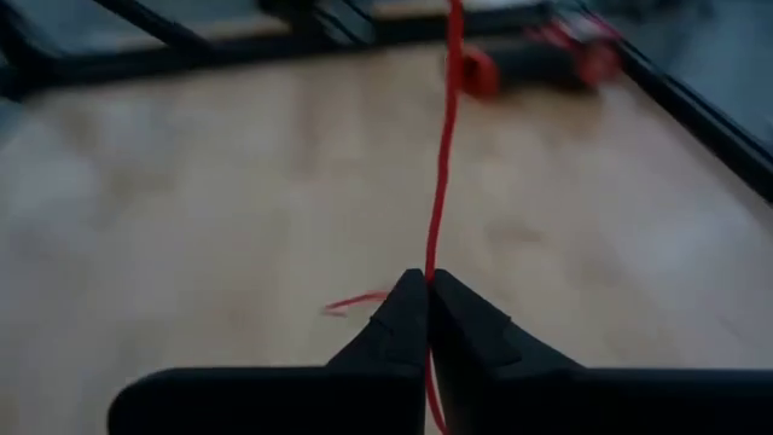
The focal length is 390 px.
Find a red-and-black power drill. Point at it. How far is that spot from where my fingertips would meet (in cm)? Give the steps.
Where the fingertips would meet: at (428, 286), depth ≈ 10.9 cm
Red-and-black power drill: at (564, 58), depth ≈ 38.7 cm
Forward = object depth − fingertip depth = 38.7 − 10.9 = 27.8 cm
Right of the fingertips ≈ 16.3 cm
Down from the fingertips ≈ -17.8 cm
Straight-line distance = √(forward² + right² + down²) = √(27.8² + 16.3² + (-17.8)²) = 36.8 cm
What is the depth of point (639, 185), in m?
0.313
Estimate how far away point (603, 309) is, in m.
0.241
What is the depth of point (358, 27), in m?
0.519
